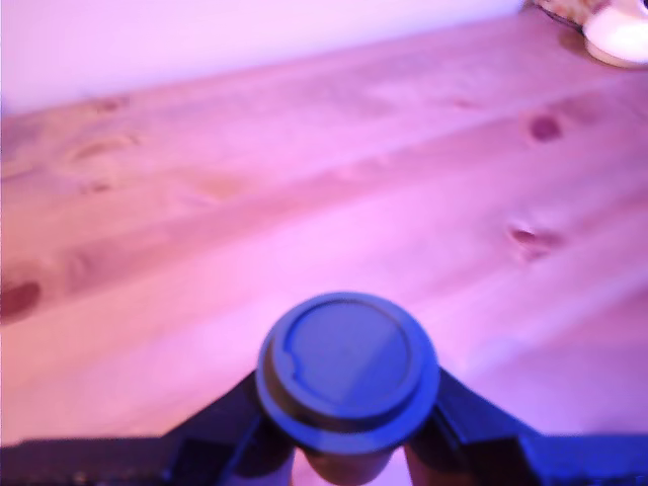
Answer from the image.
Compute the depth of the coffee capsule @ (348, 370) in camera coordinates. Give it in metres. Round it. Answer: Estimated at 0.08 metres.
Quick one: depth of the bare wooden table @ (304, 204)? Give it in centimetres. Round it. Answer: The depth is 32 centimetres.
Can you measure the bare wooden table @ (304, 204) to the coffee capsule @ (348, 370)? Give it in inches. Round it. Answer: roughly 10 inches
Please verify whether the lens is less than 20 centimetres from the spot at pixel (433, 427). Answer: Yep
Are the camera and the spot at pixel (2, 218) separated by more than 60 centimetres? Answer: Nope
